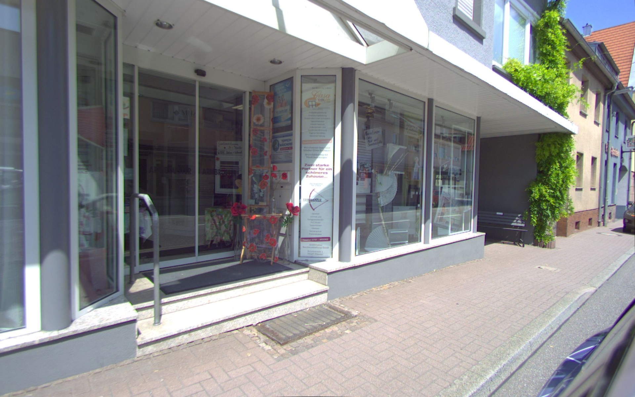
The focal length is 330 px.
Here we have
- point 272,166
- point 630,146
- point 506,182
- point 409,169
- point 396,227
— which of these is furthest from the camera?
point 630,146

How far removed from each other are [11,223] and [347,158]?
10.6 ft

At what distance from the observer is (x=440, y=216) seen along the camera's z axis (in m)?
6.92

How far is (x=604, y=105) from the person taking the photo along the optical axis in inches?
551

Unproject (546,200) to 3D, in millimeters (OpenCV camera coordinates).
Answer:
(6298, 144, 8870)

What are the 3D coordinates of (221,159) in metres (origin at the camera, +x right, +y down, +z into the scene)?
(-1.51, -0.56, 5.39)

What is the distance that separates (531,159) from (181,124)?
29.9 feet

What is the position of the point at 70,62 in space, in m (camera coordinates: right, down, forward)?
(-1.66, -0.87, 2.25)

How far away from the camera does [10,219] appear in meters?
2.21

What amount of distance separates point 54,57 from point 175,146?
4111mm

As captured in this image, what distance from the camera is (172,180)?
6.81 metres

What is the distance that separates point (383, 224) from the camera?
5314 mm

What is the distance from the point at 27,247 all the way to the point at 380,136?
458 cm

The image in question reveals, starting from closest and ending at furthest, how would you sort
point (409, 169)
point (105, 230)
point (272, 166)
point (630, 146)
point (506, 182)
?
point (105, 230) → point (272, 166) → point (409, 169) → point (506, 182) → point (630, 146)

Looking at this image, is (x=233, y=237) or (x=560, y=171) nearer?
(x=233, y=237)

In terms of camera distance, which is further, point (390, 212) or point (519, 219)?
point (519, 219)

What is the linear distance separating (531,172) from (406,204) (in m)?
5.69

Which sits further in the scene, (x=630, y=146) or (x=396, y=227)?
(x=630, y=146)

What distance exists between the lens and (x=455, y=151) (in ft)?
23.4

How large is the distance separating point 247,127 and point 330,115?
1.20m

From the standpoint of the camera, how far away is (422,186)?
220 inches

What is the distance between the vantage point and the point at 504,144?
31.4 ft

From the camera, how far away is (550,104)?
7.83m
